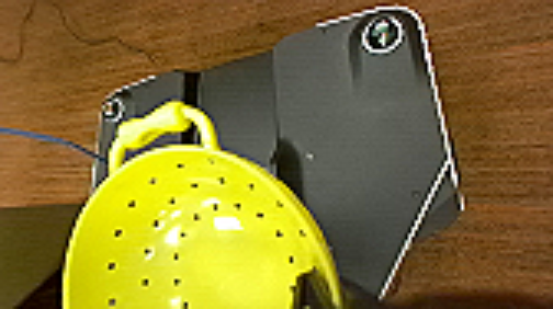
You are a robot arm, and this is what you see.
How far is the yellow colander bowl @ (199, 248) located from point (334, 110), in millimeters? around 337 mm
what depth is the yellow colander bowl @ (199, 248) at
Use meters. around 0.150 m
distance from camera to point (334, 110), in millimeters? around 441 mm
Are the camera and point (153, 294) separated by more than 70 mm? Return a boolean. true
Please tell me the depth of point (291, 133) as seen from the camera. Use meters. around 0.460 m
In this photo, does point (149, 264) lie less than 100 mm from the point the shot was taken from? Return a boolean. false
